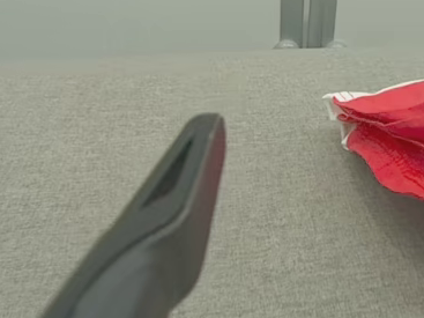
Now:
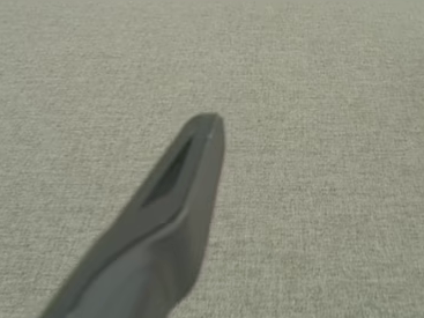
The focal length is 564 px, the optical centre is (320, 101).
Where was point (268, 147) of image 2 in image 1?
hidden
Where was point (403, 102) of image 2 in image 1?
[269, 187]
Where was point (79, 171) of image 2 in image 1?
out of view
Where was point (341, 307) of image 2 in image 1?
out of view
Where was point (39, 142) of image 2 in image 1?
out of view
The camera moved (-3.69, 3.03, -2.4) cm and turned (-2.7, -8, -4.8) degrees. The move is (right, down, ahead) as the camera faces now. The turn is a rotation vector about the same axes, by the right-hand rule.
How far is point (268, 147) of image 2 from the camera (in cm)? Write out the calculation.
In image 1: hidden, so can't triangulate
Estimated depth: about 28.9 cm
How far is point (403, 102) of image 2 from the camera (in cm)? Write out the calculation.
In image 1: (269, 187)
Lens distortion: small
With the camera's turn undone = (269, 187) rotated by (2.7, 8, 4.8) degrees = (342, 158)
Disparity in x = 342 - 403 = -61 px
Pixels from centre = 342 - 320 = 22 px
Depth = (focal length * move right - pixels from centre * move ahead) / disparity = (564 * (-3.69) - 22 * (-2.4)) / (-61) = (-2081.16 - (-52.8)) / (-61) = -2028.36 / (-61) = 33.3 cm
